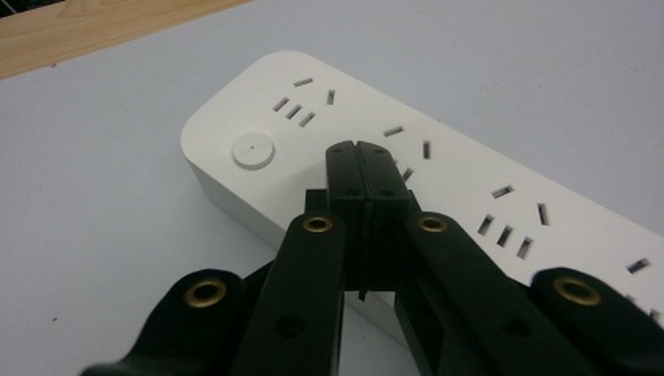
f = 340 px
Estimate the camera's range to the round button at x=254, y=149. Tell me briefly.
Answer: 4.7 in from the camera.
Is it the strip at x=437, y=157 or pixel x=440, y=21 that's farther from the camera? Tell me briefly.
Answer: Pixel x=440, y=21 is more distant.
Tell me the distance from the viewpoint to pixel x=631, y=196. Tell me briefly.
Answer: 5.9 in.
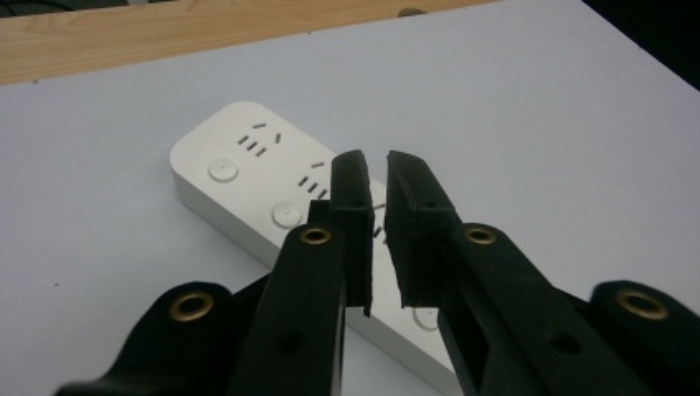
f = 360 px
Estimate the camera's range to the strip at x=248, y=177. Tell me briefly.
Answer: 7.4 in from the camera.
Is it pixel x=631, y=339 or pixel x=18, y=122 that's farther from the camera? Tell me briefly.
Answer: Pixel x=18, y=122 is more distant.
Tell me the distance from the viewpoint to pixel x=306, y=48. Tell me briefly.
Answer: 12.1 in.
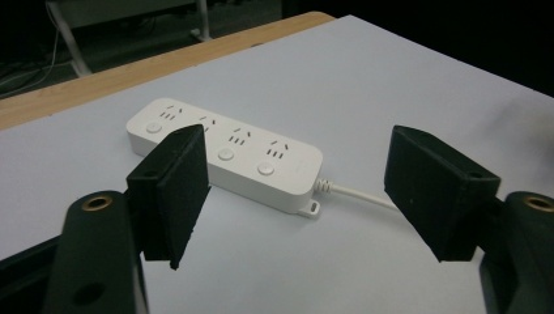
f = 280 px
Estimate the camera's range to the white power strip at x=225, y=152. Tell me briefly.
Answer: 11.0 in from the camera.
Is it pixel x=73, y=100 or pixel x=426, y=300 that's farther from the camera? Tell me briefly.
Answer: Pixel x=73, y=100 is more distant.
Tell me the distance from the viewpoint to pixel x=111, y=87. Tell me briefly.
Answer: 16.1 in.
